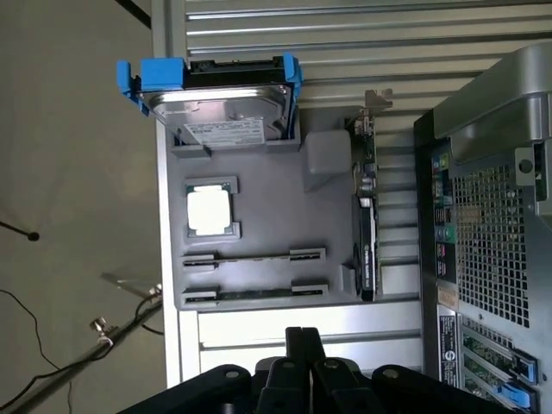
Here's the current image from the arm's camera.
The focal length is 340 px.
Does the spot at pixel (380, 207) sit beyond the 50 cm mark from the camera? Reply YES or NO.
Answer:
NO
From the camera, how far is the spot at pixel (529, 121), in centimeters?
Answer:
It's about 20.9 cm away.
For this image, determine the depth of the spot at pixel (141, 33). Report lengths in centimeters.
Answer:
The camera is 127.3 cm from the spot at pixel (141, 33).
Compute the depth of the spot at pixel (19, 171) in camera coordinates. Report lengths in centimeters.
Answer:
126.0 cm.
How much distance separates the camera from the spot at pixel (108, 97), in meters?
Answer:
It's roughly 1.266 m from the lens.
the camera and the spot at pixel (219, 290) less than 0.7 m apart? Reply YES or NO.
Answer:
YES
